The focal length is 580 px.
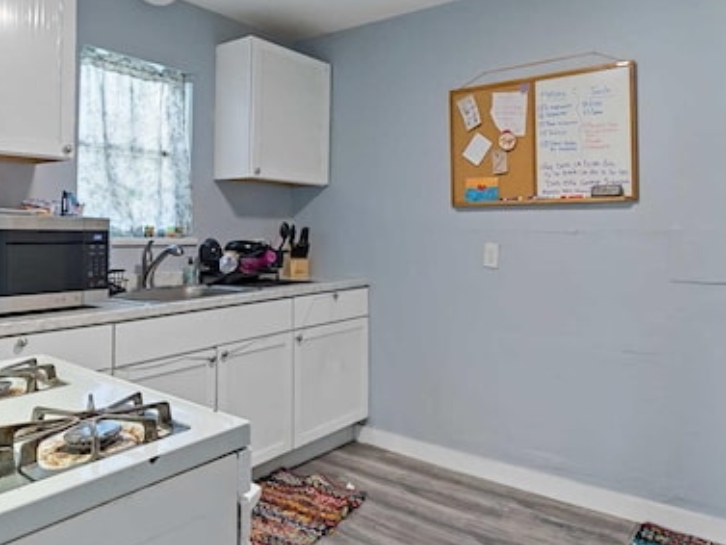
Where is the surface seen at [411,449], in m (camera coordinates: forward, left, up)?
(3.10, -0.26, -0.94)

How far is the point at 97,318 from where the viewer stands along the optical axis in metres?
2.05

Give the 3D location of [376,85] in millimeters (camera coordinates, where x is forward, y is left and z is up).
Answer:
(3165, -81, 1035)

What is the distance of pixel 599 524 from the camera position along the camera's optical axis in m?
2.37

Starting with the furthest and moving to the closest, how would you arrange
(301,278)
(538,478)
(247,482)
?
(301,278)
(538,478)
(247,482)

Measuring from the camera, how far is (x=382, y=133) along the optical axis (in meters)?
3.15

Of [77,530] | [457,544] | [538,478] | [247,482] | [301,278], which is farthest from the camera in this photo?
[301,278]

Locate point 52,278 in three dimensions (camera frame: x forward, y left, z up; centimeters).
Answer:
(207, 107, -2)

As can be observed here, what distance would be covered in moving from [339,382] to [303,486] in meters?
0.58

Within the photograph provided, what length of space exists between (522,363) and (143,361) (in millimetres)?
1650

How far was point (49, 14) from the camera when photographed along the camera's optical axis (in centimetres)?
220

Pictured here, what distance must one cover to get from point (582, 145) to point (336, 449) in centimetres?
202

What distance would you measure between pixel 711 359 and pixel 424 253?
139 centimetres

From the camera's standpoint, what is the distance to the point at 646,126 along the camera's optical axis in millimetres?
2330

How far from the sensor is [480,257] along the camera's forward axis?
2.81 metres

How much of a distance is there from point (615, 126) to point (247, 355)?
6.17 ft

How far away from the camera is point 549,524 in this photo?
2.38 m

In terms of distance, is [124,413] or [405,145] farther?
[405,145]

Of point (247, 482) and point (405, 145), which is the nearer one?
point (247, 482)

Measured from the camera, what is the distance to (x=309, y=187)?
350 cm

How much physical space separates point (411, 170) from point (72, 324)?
1.77 m

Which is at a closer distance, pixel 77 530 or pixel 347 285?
pixel 77 530

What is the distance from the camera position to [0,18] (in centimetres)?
208
